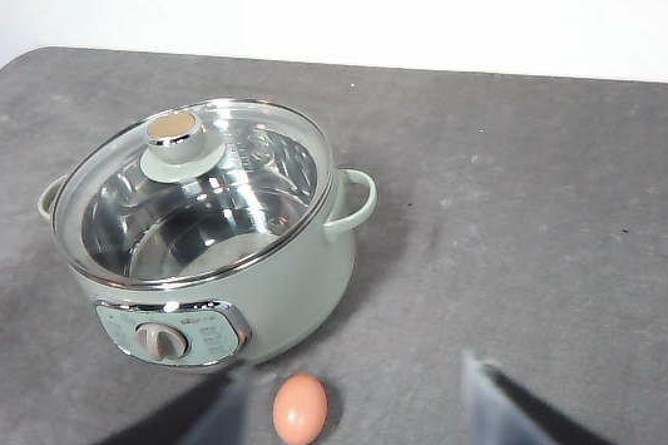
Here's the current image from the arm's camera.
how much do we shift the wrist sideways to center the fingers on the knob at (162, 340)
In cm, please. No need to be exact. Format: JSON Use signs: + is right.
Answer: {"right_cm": -16}
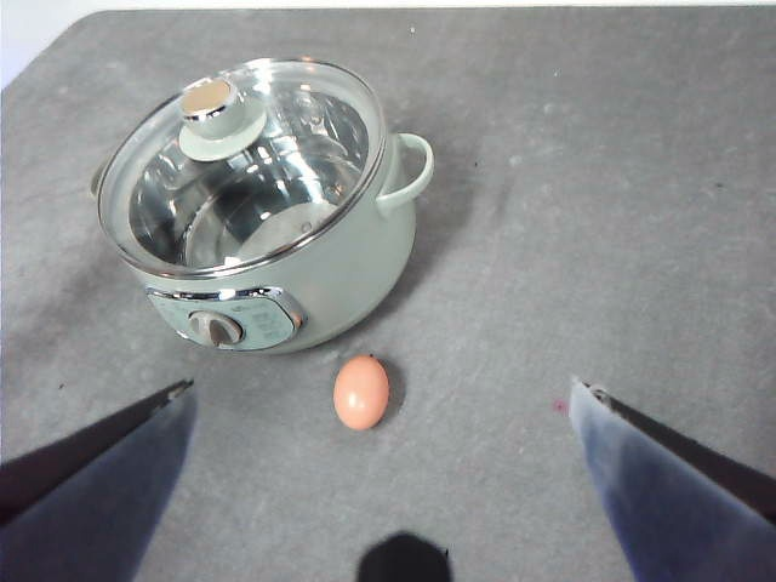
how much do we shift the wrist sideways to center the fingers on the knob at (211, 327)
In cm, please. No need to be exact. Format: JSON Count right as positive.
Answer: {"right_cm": -13}
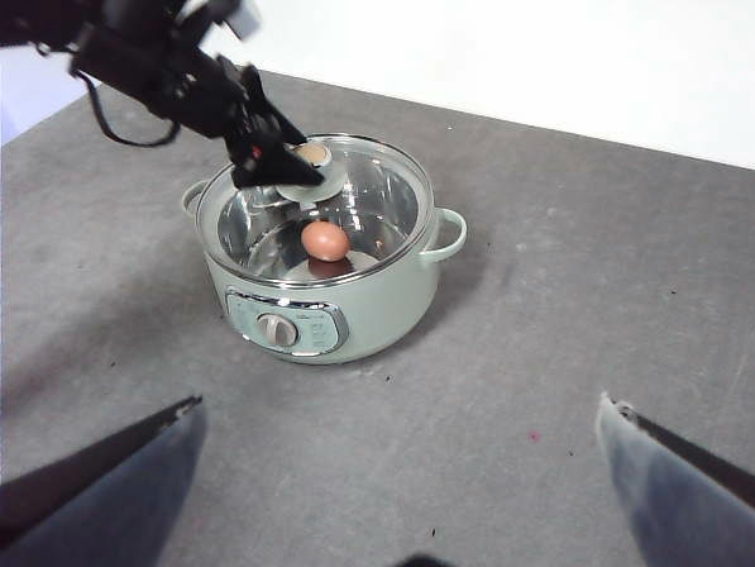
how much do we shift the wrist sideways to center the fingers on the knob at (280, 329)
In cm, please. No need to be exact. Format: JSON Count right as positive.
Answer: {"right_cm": -12}
